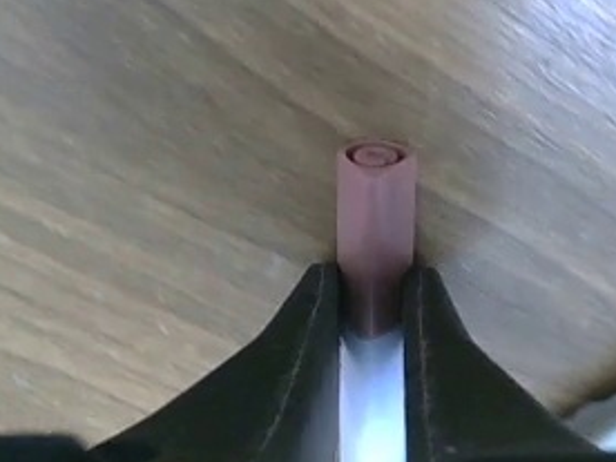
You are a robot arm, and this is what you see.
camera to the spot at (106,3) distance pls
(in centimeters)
13.1cm
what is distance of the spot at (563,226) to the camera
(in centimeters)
14.4cm
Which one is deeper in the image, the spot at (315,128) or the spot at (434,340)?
the spot at (315,128)
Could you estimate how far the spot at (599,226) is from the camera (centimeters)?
14.3cm
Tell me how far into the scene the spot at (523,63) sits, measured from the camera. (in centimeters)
12.9cm
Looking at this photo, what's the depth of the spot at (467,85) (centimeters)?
13.2cm
